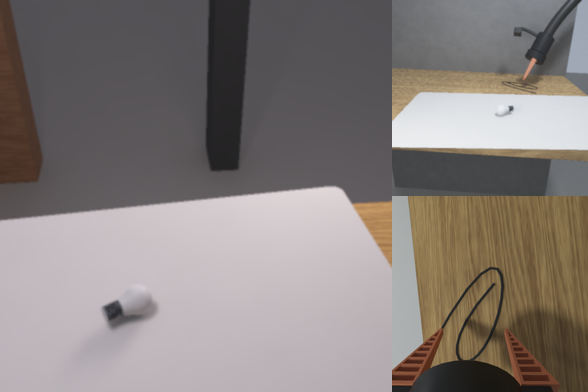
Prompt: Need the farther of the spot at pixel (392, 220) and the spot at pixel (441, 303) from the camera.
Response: spot at pixel (392, 220)

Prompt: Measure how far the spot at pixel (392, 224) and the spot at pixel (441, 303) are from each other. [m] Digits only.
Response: 0.210

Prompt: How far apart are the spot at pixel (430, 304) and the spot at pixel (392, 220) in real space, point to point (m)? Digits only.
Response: 0.206

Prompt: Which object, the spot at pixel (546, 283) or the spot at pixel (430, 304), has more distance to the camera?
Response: spot at pixel (430, 304)

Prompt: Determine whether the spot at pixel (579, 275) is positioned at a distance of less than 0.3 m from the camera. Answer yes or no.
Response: yes

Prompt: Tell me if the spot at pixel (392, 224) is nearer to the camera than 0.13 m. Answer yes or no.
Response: no

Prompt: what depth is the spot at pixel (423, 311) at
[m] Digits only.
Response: 0.237

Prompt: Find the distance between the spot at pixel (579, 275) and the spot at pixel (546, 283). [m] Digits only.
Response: 0.038

